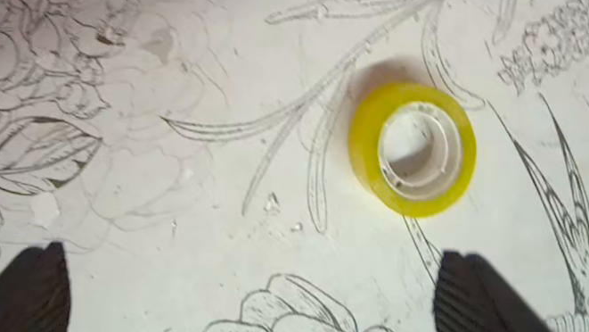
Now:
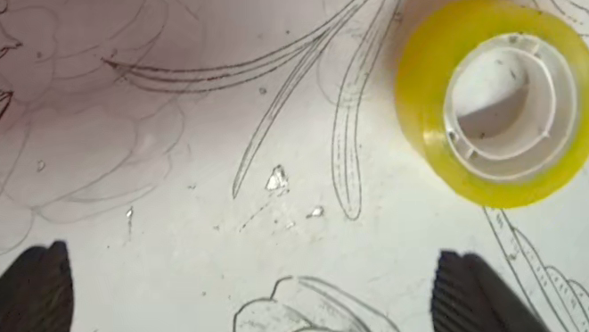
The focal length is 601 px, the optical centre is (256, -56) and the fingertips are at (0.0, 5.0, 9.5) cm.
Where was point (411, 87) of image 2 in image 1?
[358, 141]
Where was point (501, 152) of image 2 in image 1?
[415, 181]
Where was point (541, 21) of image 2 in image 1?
[438, 96]
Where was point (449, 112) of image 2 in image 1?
[382, 155]
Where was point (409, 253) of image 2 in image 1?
[359, 259]
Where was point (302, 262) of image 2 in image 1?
[287, 264]
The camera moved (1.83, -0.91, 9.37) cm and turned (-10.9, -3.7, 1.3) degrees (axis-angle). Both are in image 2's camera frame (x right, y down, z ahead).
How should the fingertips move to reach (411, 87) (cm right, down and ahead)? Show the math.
In image 1: (358, 141)
Lens distortion: small, but non-square pixels can throw off triangulation
Depth ≈ 15.5 cm
Right of the camera ≈ 4.0 cm
Down from the camera ≈ 3.5 cm
From the fingertips = (right, down, depth) - fingertips = (4.0, 3.5, 15.5) - (0.0, 5.0, 9.5) = (4.0, -1.5, 6.0) cm
Between the fingers? no
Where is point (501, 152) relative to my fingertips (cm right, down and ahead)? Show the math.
In image 1: (415, 181)
Lens distortion: small, but non-square pixels can throw off triangulation
Depth ≈ 15.6 cm
Right of the camera ≈ 6.4 cm
Down from the camera ≈ 5.1 cm
From the fingertips = (right, down, depth) - fingertips = (6.4, 5.1, 15.6) - (0.0, 5.0, 9.5) = (6.4, 0.1, 6.1) cm
Between the fingers? no
